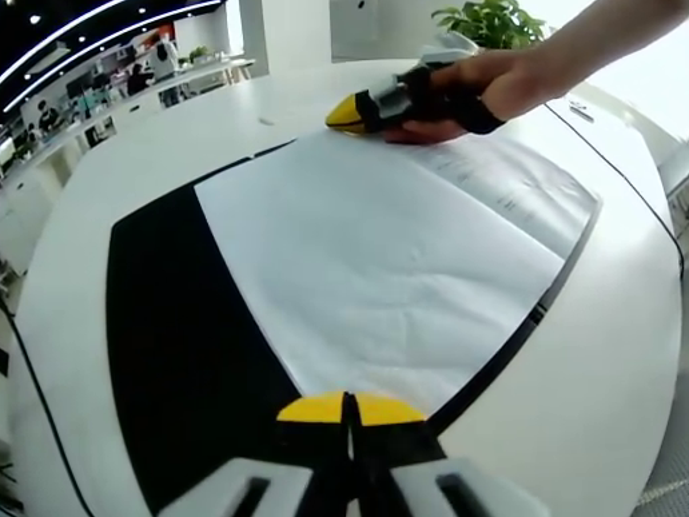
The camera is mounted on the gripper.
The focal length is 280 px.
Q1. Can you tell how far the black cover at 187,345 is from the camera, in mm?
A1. 143 mm

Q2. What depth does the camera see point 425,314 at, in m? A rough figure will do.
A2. 0.15 m

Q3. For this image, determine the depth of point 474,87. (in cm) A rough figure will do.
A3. 21 cm

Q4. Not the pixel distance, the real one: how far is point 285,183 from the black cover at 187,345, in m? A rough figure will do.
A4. 0.17 m

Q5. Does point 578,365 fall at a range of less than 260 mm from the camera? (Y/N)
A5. Y

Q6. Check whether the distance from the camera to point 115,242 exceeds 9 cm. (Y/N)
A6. Y

